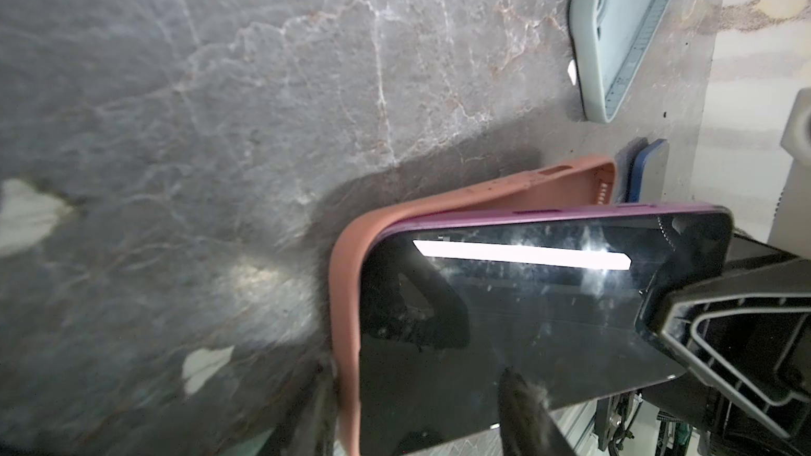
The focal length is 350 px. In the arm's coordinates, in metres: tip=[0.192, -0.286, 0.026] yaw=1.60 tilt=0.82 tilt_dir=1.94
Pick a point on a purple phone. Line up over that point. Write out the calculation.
Purple phone: at (489, 292)
Where the gripper would land: (402, 374)
Error right in the image ≈ 0.025 m
Error up in the image ≈ 0.018 m
Image right, in the arm's axes = (cos(yaw), sin(yaw)) = (cos(1.60), sin(1.60)) = (-0.029, 1.000)
Image up, in the arm's axes = (-sin(yaw), cos(yaw)) = (-1.000, -0.029)
Move = error right × image right + error up × image up = 0.025 × (-0.029, 1.000) + 0.018 × (-1.000, -0.029) = (-0.019, 0.024) m
Goal = tip + move = (0.192, -0.286) + (-0.019, 0.024) = (0.173, -0.262) m
Length of the move = √((-0.019)² + 0.024²) = 0.031 m
Lined up before moving (within 0.02 m)? 0.031 ≥ 0.02, so no
